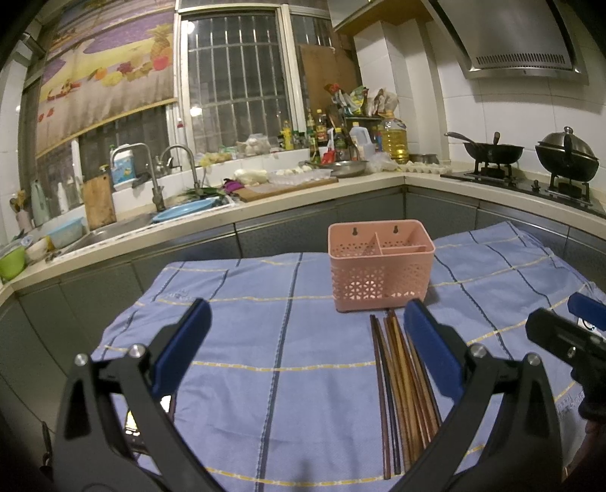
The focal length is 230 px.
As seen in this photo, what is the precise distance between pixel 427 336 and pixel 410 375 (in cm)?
20.8

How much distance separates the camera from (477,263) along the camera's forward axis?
16.57 inches

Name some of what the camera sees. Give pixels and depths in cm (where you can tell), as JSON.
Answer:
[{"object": "stove", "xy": [530, 182]}, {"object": "sink", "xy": [114, 231]}, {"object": "blue checked cloth", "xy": [265, 341], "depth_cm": 31.9}, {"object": "counter", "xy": [303, 197], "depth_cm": 79.0}, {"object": "pink perforated utensil holder", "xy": [381, 267], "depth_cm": 32.6}]

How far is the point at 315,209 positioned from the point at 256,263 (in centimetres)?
35.0

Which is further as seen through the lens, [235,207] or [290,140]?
[290,140]

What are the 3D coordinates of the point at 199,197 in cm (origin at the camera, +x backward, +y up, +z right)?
(-98.4, 19.4, -49.3)

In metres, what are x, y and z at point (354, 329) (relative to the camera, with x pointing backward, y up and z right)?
(-0.326, -0.135, 0.071)

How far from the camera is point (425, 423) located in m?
0.17

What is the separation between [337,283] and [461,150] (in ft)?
4.27

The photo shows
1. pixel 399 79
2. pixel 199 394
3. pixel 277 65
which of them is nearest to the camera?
pixel 199 394

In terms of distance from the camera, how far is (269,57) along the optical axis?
124.0 cm

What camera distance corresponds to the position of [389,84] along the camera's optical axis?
1.13m

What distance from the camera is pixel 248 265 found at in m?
0.55

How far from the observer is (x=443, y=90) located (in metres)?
1.02

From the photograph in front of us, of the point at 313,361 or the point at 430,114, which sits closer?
the point at 313,361

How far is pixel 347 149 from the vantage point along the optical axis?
1.22 metres

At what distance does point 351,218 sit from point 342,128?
24.01 inches

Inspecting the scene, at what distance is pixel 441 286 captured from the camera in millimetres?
383
